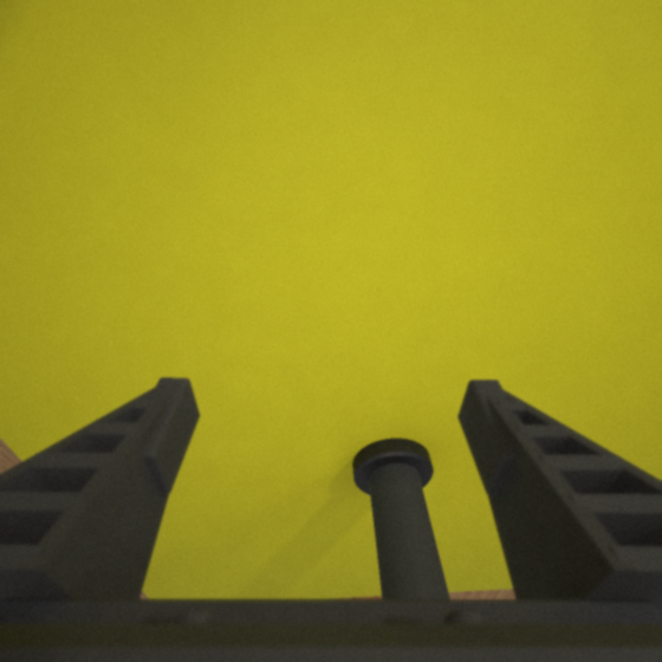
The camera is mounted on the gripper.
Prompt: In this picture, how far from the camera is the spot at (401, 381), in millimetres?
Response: around 342 mm

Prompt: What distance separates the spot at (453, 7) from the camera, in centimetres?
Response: around 18.6 cm

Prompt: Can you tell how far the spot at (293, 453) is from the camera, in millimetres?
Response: around 403 mm

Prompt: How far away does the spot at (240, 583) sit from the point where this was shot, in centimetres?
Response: around 60.8 cm

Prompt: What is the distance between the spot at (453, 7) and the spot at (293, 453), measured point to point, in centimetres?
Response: around 38.8 cm

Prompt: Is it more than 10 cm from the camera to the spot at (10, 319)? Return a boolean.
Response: true

